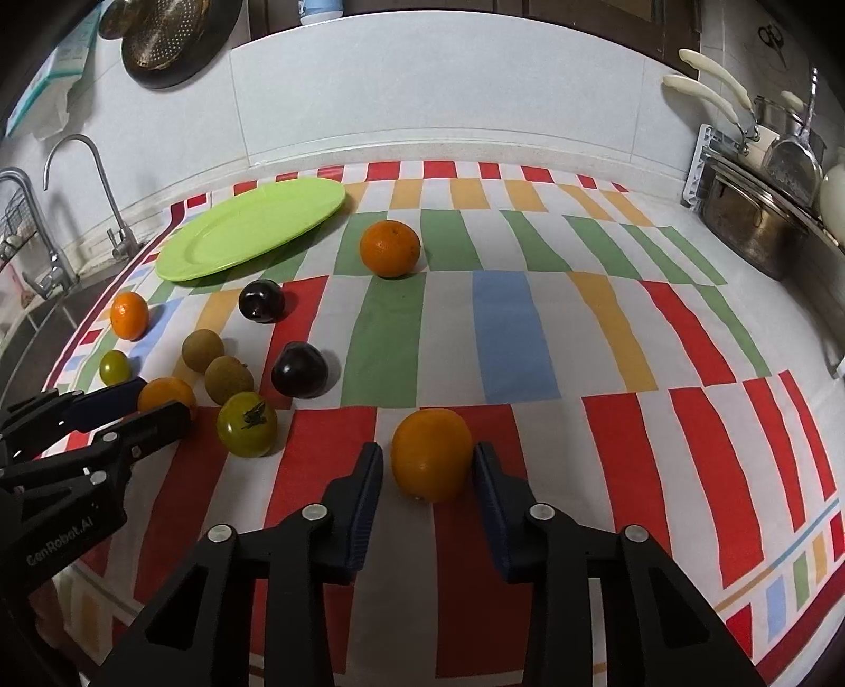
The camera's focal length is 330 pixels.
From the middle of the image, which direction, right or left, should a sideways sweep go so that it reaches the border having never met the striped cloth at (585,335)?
Left.
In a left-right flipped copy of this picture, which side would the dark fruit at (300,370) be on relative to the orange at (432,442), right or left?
Right.
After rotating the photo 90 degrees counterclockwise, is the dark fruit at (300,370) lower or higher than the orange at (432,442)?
Lower.
